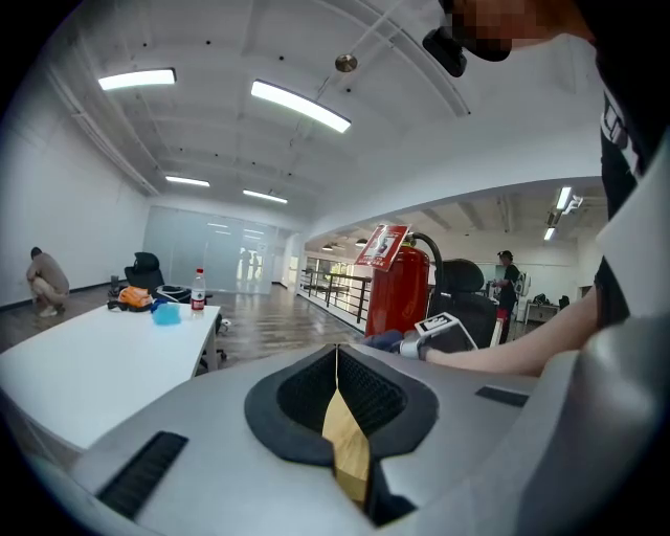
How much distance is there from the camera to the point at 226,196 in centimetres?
431.9

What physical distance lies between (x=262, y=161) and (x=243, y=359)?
15.093ft

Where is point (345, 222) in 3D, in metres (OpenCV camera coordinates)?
(0.238, -1.076, 3.696)

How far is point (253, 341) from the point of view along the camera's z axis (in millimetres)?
1914

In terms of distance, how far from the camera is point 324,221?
4672mm

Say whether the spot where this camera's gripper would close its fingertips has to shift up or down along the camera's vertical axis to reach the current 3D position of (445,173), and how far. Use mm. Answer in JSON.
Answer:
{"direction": "up", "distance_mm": 1377}

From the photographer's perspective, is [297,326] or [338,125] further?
[297,326]

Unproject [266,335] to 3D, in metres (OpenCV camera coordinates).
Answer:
(-1.054, 1.037, 2.178)

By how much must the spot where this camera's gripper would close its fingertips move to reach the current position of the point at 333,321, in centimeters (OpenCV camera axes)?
(-6.3, 110.1, 312.1)

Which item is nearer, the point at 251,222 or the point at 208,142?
the point at 208,142

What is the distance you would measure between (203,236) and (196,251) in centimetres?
54.2

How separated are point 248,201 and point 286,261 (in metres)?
2.519

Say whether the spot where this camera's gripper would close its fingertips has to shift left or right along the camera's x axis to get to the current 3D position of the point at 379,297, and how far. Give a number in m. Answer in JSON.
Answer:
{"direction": "right", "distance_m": 0.088}

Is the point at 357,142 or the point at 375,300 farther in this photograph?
the point at 357,142

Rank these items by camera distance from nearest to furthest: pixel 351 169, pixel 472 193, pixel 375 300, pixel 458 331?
pixel 458 331
pixel 375 300
pixel 472 193
pixel 351 169

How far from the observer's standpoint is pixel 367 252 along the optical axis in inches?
14.47

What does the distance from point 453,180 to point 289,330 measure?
3361mm

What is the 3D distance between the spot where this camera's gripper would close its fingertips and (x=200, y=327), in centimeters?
73.5

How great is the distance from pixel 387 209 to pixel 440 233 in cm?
388.0

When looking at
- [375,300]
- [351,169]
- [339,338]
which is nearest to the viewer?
[375,300]

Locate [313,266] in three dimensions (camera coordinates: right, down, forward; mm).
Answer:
(-808, -31, 5637)

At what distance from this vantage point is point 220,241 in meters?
4.348

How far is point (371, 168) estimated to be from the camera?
304.1cm

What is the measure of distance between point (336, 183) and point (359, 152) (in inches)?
48.75

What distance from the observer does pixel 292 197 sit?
17.237 feet

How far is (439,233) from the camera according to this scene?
521.5 centimetres

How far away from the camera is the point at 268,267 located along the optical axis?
5.122 metres
